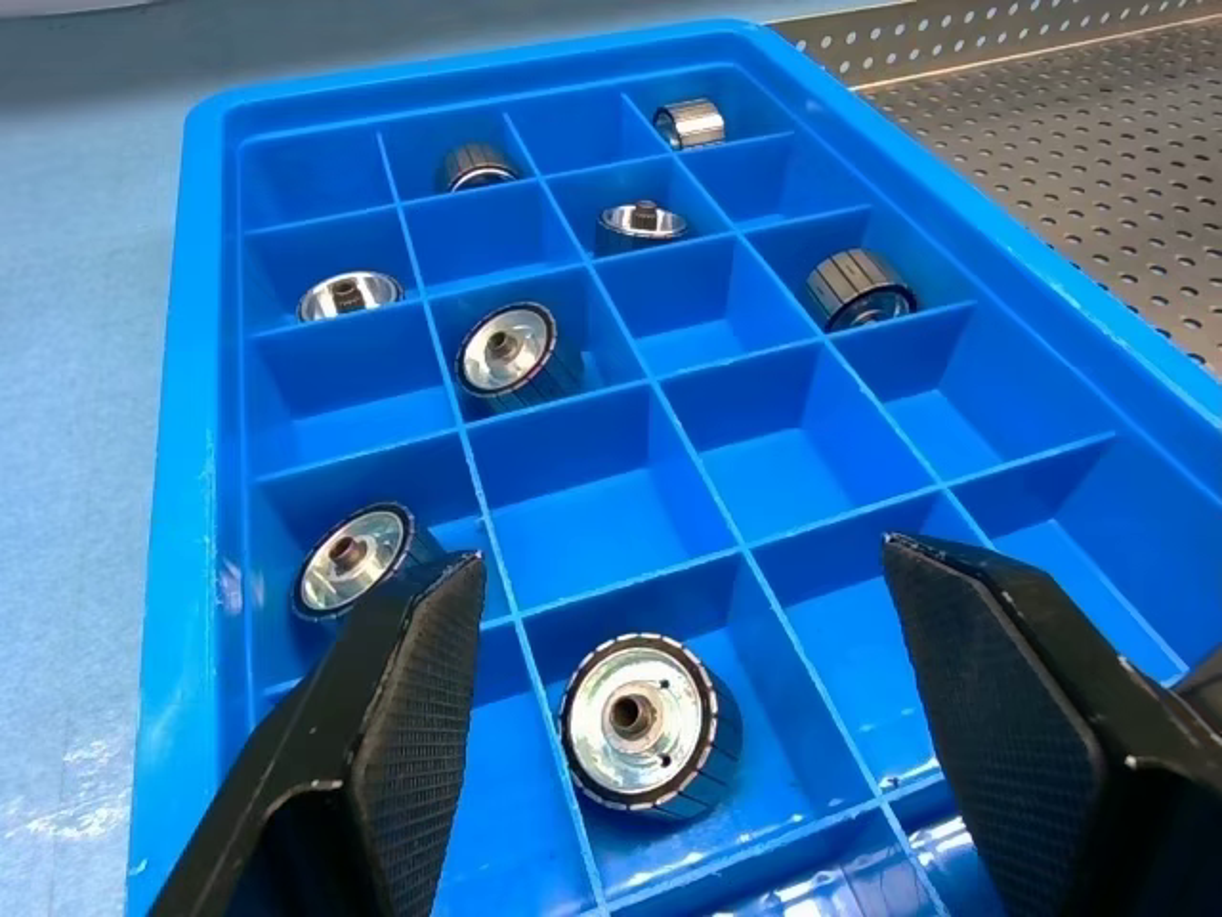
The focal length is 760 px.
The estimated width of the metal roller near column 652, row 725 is 1.5 inches.
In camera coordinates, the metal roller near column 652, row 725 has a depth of 6.0 inches.
